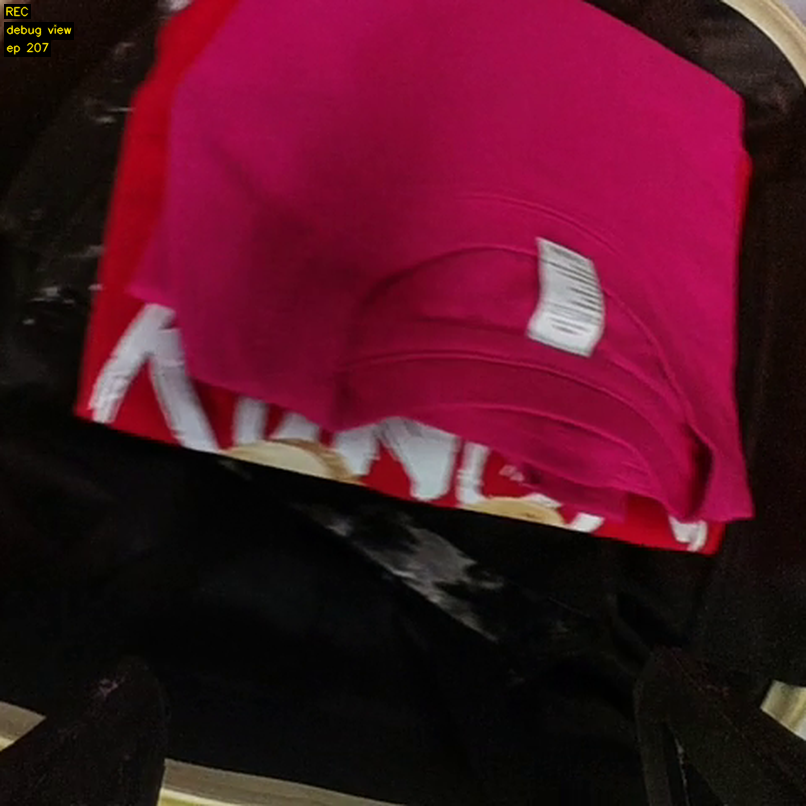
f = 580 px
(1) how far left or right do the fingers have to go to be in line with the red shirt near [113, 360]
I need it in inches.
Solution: left 3.5 in
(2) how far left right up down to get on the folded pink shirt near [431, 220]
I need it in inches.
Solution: right 0.4 in, then up 2.4 in
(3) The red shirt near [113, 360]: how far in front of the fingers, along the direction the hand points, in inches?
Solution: 3.5 in
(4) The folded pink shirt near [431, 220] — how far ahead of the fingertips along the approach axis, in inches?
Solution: 5.2 in
